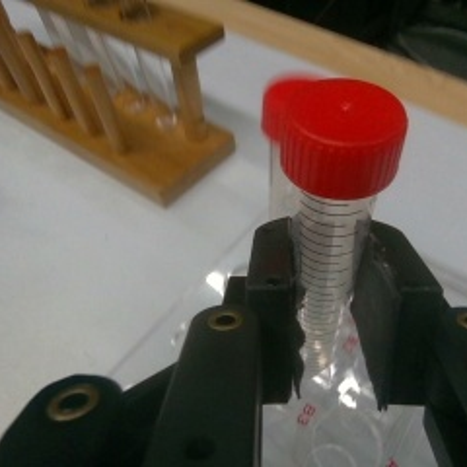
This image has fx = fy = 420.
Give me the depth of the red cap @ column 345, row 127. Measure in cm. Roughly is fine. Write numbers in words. six centimetres
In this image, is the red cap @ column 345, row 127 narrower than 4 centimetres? yes
